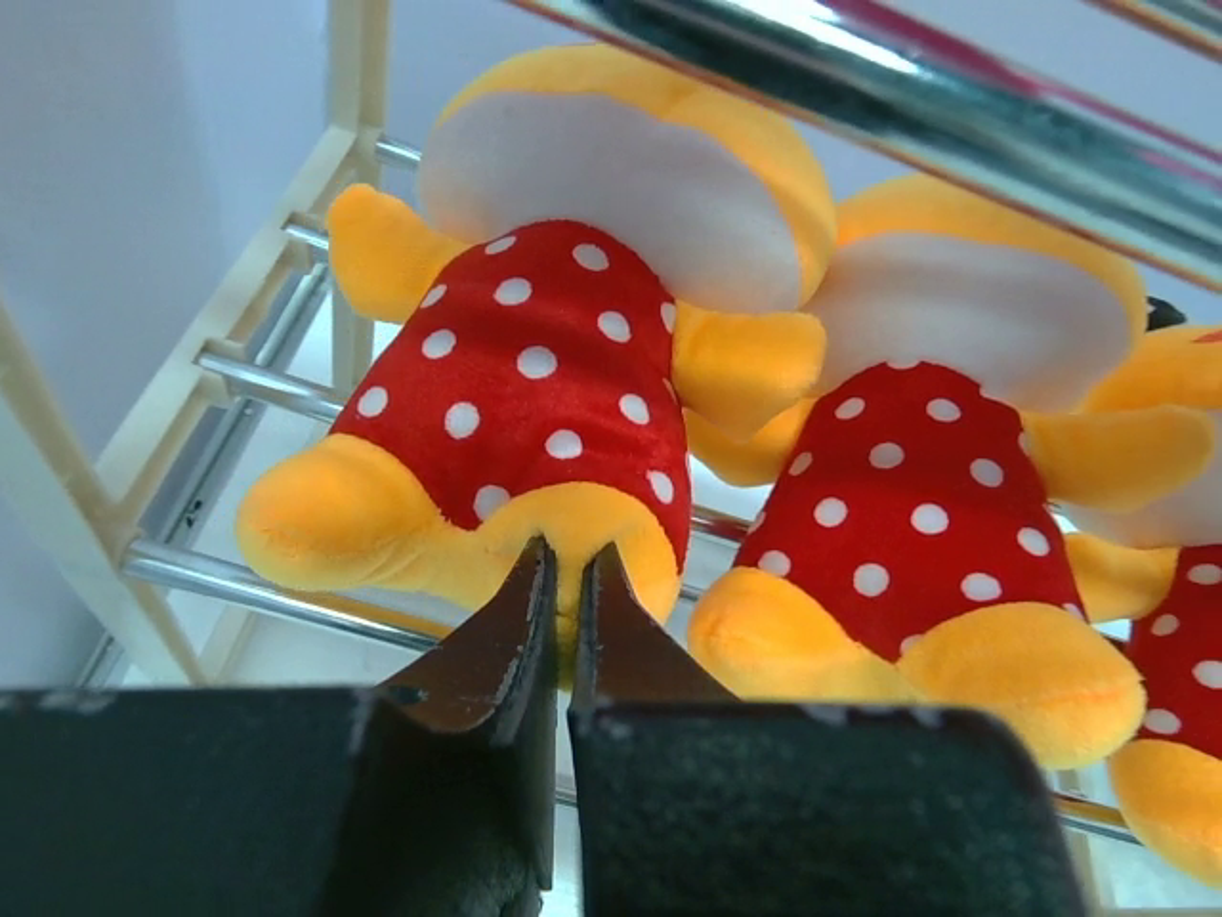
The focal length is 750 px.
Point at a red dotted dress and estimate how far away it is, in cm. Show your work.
Position in the image: (905, 514)
Edge pixels: (742, 547), (1037, 475)
Size in the image = √((1037 − 742)² + (547 − 475)²) = 304 px
Physical size ≈ 7.6 cm
Distance from the camera = focal length × physical size ÷ size in the image = 750 × 7.6 ÷ 304 = 18.8 cm
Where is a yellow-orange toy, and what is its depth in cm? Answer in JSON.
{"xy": [1156, 572], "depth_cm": 22.6}
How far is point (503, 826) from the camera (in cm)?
5.9
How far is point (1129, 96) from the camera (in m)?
0.350
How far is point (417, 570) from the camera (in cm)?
14.6
